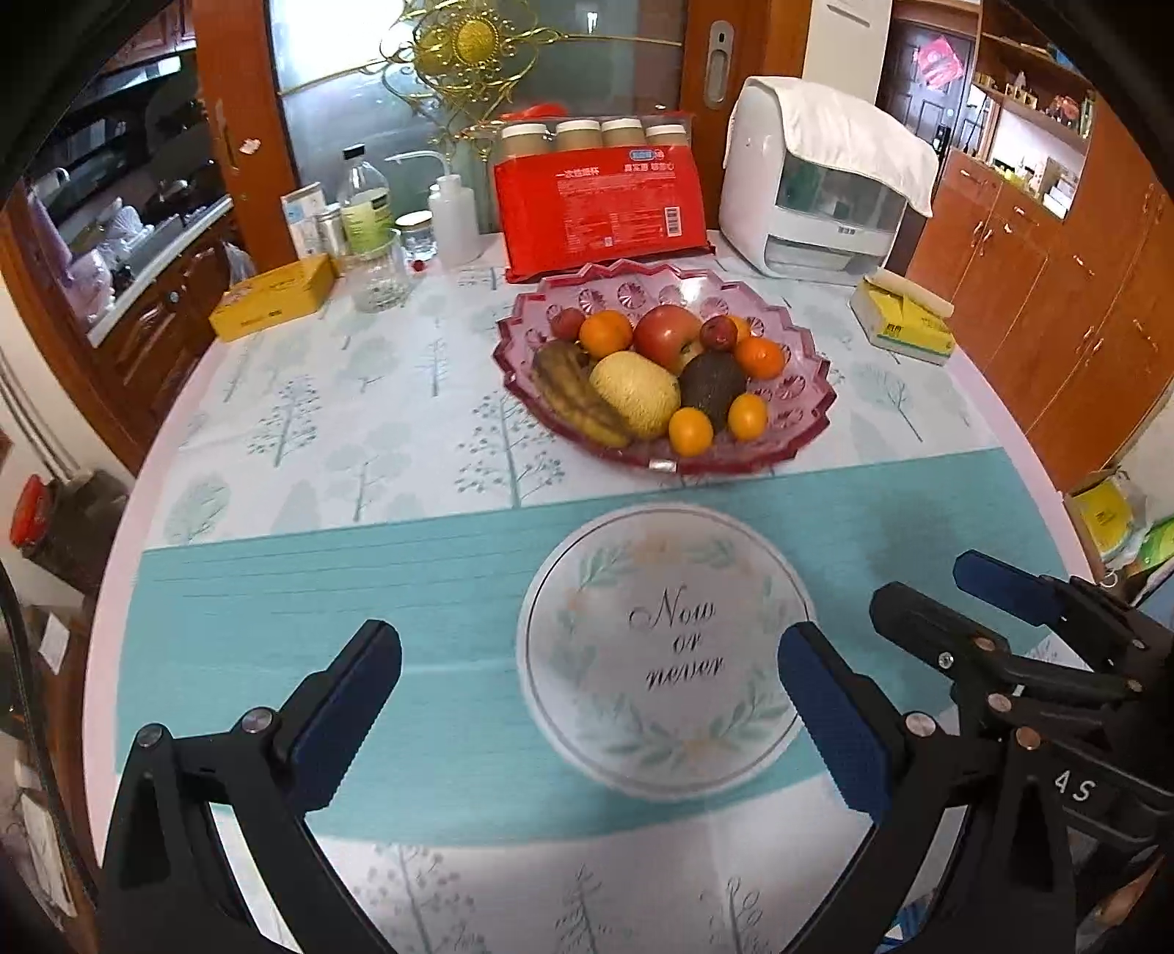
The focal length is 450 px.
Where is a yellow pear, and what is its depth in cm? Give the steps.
Pixel: (635, 393)
Edge pixels: (609, 354), (668, 421)
Size in pixels = sqrt((668 - 609)**2 + (421 - 354)**2) = 89 px
Actual size ~ 6.5 cm
Depth = focal length * actual size / size in pixels = 450 * 6.5 / 89 = 32.9 cm
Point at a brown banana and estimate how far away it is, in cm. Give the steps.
Pixel: (579, 401)
Edge pixels: (555, 413), (596, 388)
Size in pixels = sqrt((596 - 555)**2 + (413 - 388)**2) = 48 px
Actual size ~ 3.2 cm
Depth = focal length * actual size / size in pixels = 450 * 3.2 / 48 = 30.0 cm
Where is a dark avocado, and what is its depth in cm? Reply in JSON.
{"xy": [712, 382], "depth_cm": 33.2}
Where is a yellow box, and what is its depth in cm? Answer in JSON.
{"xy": [271, 298], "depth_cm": 45.6}
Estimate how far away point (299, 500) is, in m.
0.33
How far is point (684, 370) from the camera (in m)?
0.35
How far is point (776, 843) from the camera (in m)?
0.20
